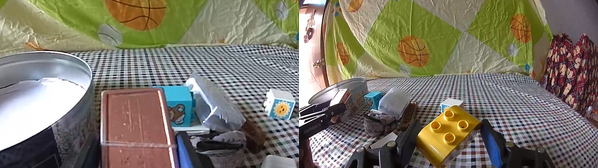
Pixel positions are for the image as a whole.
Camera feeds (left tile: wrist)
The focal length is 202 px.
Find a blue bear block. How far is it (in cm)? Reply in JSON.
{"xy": [178, 106], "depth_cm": 18.8}
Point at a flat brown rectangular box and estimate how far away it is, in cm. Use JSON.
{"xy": [138, 144], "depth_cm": 10.8}
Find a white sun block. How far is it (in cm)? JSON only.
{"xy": [279, 104], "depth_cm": 23.3}
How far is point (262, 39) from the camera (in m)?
0.544
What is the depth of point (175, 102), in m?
0.186
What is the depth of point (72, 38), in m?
0.500
